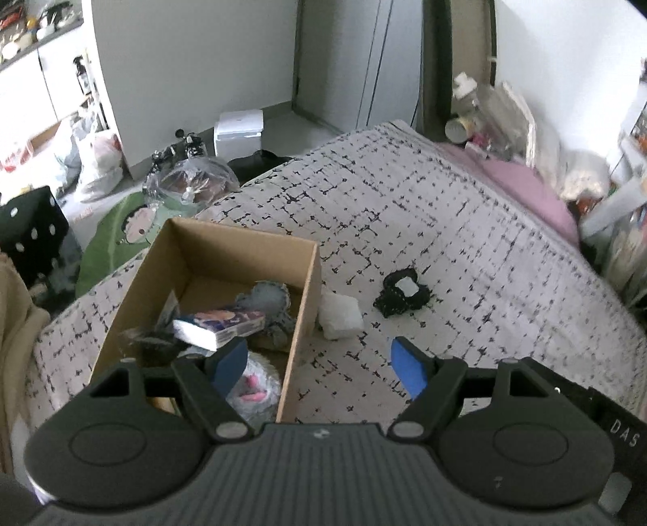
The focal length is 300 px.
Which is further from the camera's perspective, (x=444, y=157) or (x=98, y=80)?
(x=98, y=80)

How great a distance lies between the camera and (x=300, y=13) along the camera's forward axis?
1.030m

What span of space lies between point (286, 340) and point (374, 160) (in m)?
0.334

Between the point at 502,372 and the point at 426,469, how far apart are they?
5.0 cm

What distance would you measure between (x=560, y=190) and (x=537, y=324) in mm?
411

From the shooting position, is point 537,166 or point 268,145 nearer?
point 537,166

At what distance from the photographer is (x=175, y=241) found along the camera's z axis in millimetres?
284

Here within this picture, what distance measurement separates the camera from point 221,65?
102.2 centimetres

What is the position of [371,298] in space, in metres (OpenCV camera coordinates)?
(0.059, 0.033, 0.339)

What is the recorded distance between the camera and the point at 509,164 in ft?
1.704

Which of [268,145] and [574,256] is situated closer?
[574,256]

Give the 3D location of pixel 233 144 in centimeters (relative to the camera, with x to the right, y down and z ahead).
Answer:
(-34.8, -50.3, 110.3)

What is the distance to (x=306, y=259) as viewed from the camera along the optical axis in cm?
27.7

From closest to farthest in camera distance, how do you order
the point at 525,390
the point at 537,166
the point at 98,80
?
the point at 525,390 → the point at 537,166 → the point at 98,80

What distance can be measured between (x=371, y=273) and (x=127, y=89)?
1126mm

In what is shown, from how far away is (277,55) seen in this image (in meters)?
1.160

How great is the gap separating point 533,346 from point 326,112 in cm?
138.1

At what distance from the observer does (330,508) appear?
3.8cm

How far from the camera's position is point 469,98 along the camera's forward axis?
1.789ft

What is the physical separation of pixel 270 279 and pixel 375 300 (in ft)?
0.391

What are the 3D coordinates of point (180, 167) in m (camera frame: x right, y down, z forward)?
(-0.484, -0.355, 0.926)

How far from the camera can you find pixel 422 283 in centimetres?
35.6

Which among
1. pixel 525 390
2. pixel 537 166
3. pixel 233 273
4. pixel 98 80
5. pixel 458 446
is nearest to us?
pixel 458 446
